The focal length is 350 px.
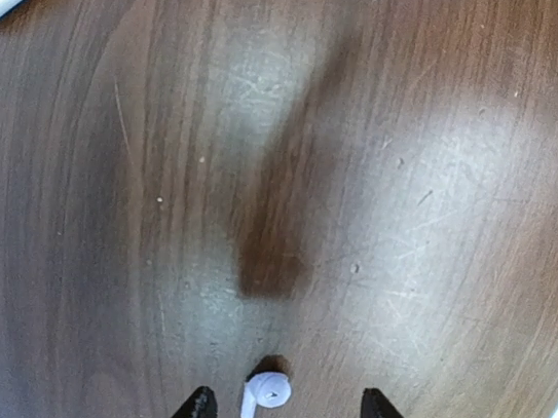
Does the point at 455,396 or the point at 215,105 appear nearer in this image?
the point at 215,105

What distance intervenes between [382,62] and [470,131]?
43 millimetres

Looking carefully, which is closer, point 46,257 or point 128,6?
point 128,6

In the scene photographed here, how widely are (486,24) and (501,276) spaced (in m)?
0.107

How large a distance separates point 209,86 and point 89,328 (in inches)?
4.71

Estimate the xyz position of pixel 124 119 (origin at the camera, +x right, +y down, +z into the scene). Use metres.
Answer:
(-0.059, -0.035, 0.120)

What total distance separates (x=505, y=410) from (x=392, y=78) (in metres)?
0.185

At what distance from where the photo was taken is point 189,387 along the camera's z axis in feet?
0.470

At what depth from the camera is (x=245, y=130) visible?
0.120m

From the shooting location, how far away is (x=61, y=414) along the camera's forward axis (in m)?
0.153

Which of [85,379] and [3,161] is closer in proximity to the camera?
[3,161]

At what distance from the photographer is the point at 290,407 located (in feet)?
0.472

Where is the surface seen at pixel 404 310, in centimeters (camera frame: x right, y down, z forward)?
(5.2, 4.2, 13.2)

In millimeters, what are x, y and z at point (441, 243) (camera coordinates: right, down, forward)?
(64, 13, 126)

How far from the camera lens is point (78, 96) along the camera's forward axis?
119mm

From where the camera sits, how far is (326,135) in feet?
0.393

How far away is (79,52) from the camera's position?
4.53 inches

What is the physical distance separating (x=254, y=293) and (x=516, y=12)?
0.162m

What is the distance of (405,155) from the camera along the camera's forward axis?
12.0 cm

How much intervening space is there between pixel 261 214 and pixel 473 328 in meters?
0.108

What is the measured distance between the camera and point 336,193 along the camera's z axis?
12.4cm
